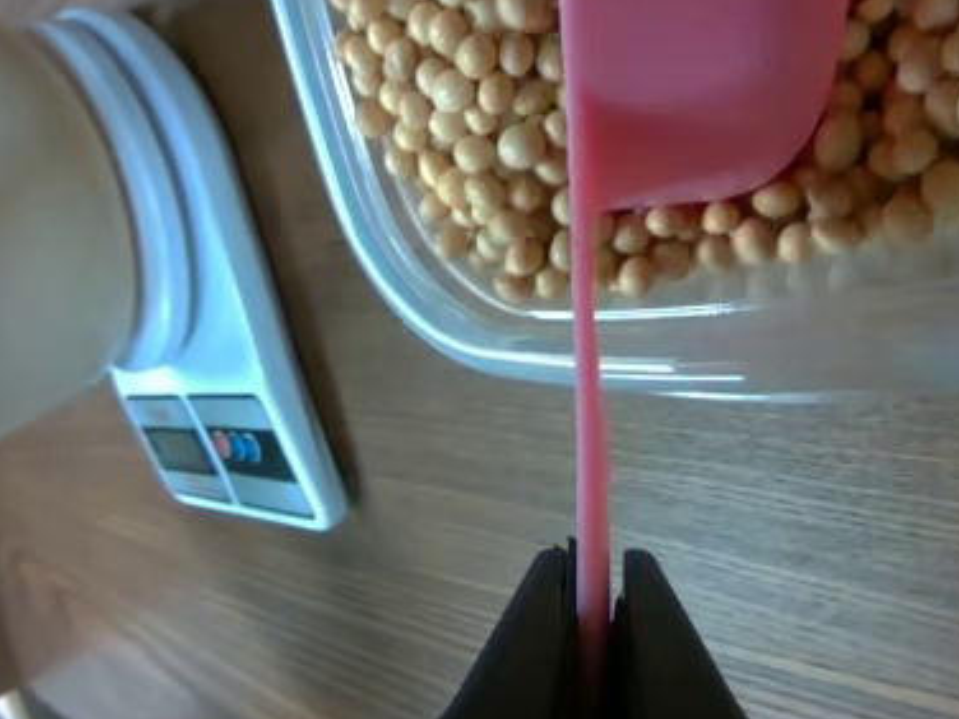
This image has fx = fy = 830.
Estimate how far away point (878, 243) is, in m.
0.113
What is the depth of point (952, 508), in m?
0.168
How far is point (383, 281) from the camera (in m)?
0.144
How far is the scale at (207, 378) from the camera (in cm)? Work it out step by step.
Actual size: about 21.2 cm
Edges: (83, 11), (256, 518)
Apparent size = sqrt((256 - 83)^2 + (518 - 11)^2) = 536 px
Distance = focal length * actual size / apparent size = 830 * 21.2 / 536 = 32.8 cm
